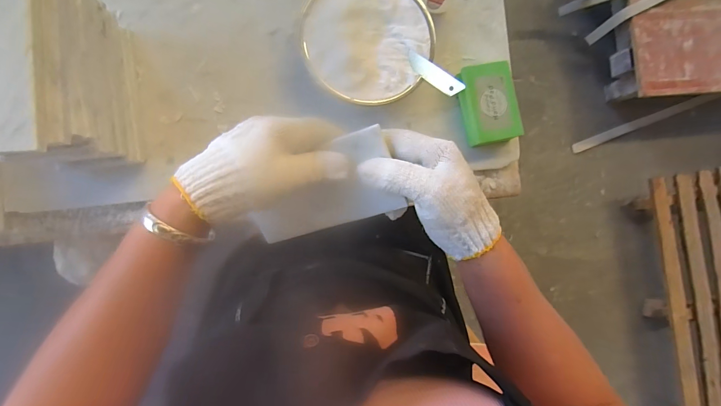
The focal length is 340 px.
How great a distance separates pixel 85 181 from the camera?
37.8cm

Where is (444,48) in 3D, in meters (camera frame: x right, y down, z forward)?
(0.105, -0.194, 0.423)

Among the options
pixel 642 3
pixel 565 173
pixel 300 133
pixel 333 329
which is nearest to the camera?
pixel 333 329

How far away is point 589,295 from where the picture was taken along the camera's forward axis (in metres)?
1.448

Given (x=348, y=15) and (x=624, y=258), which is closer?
(x=348, y=15)

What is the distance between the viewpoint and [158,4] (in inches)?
15.43

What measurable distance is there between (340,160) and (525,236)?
1408mm

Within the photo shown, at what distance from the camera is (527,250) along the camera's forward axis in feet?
4.848

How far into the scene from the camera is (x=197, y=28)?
39.8 cm

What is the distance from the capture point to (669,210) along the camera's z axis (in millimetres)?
1311

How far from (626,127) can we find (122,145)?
1581 millimetres

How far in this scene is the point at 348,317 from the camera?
258mm

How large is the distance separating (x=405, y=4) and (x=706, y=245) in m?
1.759

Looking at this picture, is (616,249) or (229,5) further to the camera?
(616,249)

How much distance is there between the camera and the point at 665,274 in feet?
4.458

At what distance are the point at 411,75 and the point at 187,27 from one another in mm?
270

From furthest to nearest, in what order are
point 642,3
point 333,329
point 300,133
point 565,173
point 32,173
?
point 565,173, point 642,3, point 32,173, point 300,133, point 333,329

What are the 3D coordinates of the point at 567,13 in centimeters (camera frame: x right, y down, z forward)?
(75.5, -69.3, 122.8)

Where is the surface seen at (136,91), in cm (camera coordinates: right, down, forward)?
(-25.3, -12.6, 38.1)

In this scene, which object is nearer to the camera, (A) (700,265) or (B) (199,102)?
(B) (199,102)

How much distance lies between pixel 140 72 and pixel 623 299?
1.829 meters

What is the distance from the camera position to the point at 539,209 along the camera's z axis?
1430mm

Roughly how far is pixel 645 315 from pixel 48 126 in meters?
1.945
